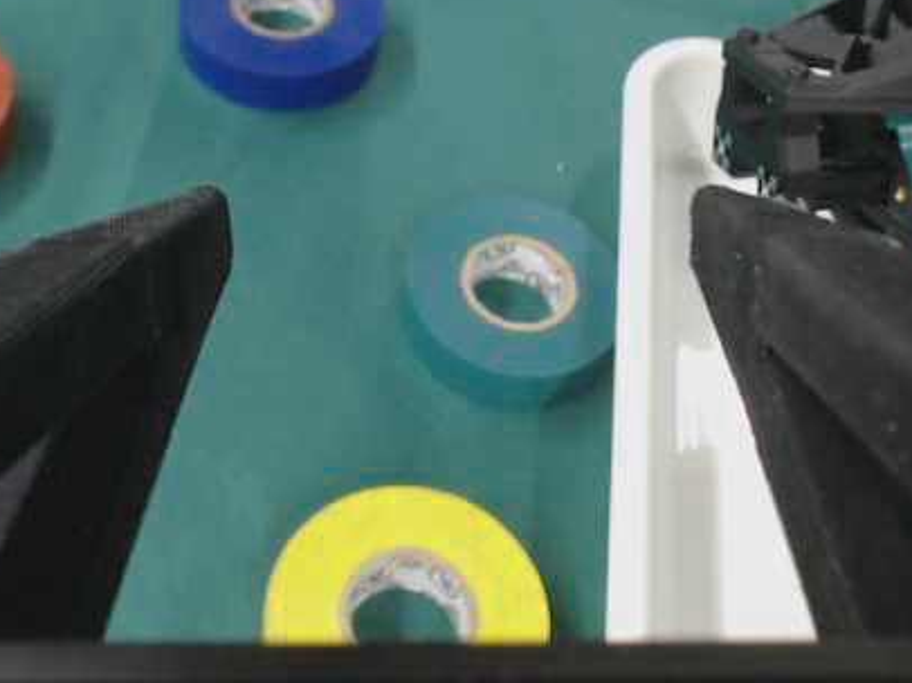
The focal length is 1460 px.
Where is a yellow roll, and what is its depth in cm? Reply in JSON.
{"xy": [425, 542], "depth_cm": 38.2}
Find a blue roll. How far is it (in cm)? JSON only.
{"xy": [281, 14], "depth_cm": 52.1}
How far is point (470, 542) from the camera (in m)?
0.384
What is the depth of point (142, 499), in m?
0.130
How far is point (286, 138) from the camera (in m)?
0.488
